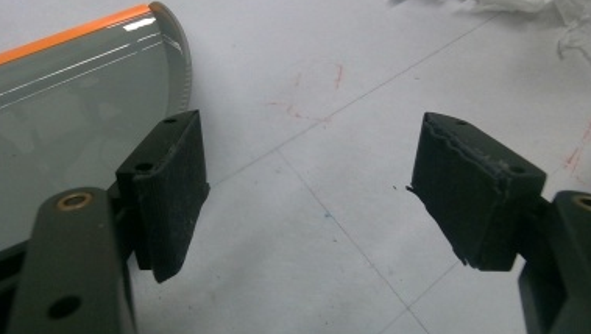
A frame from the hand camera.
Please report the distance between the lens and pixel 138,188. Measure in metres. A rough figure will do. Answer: 0.07 metres
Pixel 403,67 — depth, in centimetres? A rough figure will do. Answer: 20 centimetres
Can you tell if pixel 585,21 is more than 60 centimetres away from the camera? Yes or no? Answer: No
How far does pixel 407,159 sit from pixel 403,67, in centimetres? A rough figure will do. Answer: 6 centimetres
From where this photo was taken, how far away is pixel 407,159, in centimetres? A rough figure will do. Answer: 17 centimetres
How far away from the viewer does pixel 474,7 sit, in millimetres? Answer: 228 millimetres
